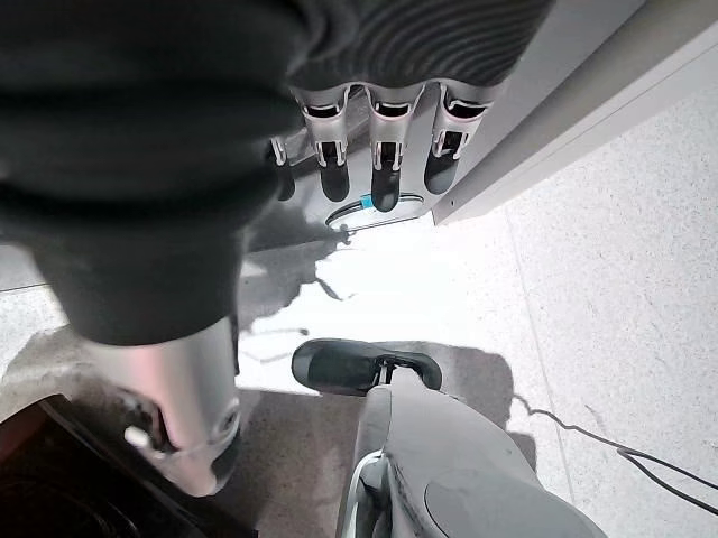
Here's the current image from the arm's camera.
Which lies at a shorter distance from the camera: the point at column 112, row 122 or the point at column 247, row 506?
Answer:
Looks like the point at column 112, row 122.
From where this photo was taken, how far away is the point at column 95, row 306 (inches)?
Answer:
2.4 in from the camera.
the depth at the point at column 107, row 460 (inches)?
Answer:
Roughly 17.6 in from the viewpoint.
